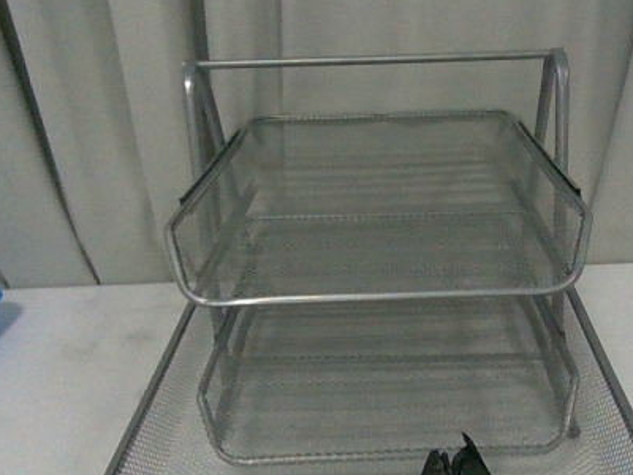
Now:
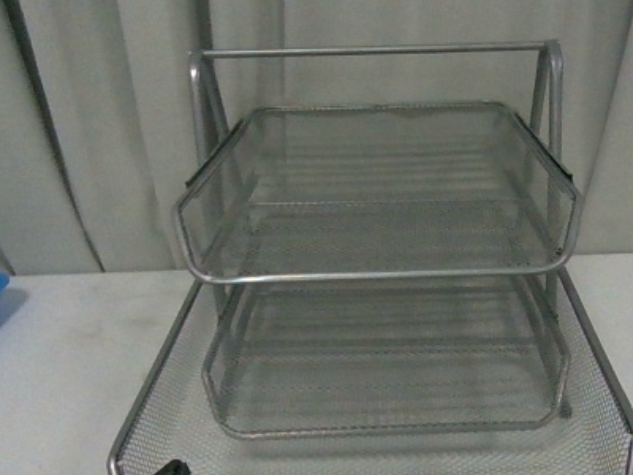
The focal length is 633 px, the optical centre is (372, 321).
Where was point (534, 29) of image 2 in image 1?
[538, 37]
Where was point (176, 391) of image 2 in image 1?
[170, 419]
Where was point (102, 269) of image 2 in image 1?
[97, 282]
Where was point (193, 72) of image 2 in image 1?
[188, 83]
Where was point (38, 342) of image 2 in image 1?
[31, 360]
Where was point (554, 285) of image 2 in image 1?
[561, 301]
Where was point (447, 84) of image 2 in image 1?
[449, 93]
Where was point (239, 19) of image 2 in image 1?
[236, 28]
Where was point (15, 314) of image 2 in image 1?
[8, 329]
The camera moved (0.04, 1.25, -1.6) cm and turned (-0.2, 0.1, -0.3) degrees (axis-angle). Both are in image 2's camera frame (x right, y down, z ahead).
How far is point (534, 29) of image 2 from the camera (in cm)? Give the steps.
Match in image 1: (538, 37)
Lens distortion: small
With the camera's turn undone = (538, 37) rotated by (0.2, -0.1, 0.3) degrees = (539, 35)
Parallax in y = 35 - 29 = 6 px, too small to triangulate
Estimated depth ≈ 60.8 cm
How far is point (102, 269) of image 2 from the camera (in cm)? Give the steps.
Match in image 1: (97, 282)
Lens distortion: small
With the camera's turn undone = (97, 282) rotated by (0.2, -0.1, 0.3) degrees = (96, 278)
Parallax in y = 278 - 269 = 9 px, too small to triangulate
Estimated depth ≈ 75.6 cm
